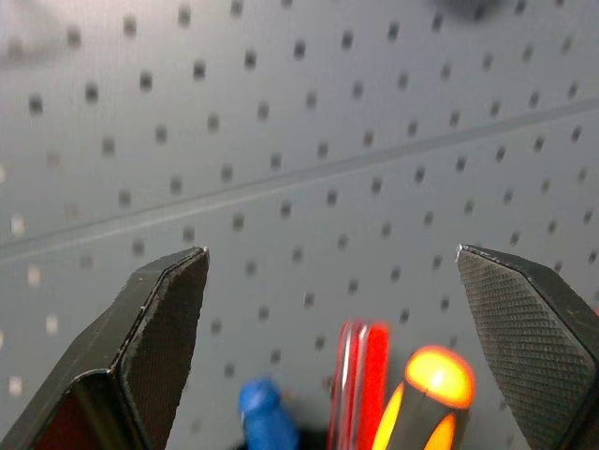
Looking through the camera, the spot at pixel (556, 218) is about twenty-five centimetres away.
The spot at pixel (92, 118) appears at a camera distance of twenty centimetres.
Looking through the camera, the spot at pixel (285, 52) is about twenty-one centimetres away.
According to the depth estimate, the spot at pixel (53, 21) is nineteen centimetres from the camera.
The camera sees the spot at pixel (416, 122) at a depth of twenty-three centimetres.
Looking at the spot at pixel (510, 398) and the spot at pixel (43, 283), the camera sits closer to the spot at pixel (510, 398).
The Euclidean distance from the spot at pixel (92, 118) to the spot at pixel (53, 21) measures five centimetres.
